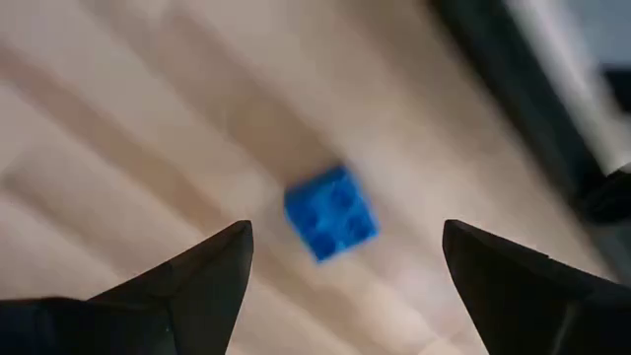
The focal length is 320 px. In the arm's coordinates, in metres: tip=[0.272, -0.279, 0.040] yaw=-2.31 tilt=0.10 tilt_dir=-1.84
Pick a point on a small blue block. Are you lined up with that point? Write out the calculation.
Small blue block: pixel (327, 211)
Spot straight below the gripper: (341, 203)
Gap right in the image ≈ -0.006 m
Gap up in the image ≈ -0.004 m
Image right, in the arm's axes = (cos(yaw), sin(yaw)) = (cos(-2.31), sin(-2.31)) = (-0.674, -0.739)
Image up, in the arm's axes = (-sin(yaw), cos(yaw)) = (0.739, -0.674)
Move = gap right · image right + gap up · image up = -0.006 · (-0.674, -0.739) + (-0.004) · (0.739, -0.674) = (0.001, 0.007) m
New position = tip + move = (0.272, -0.279) + (0.001, 0.007) = (0.273, -0.272) m
Distance to move = √(0.001² + 0.007²) = 0.007 m
Lined up (within 0.02 m)? 0.007 < 0.02, so yes
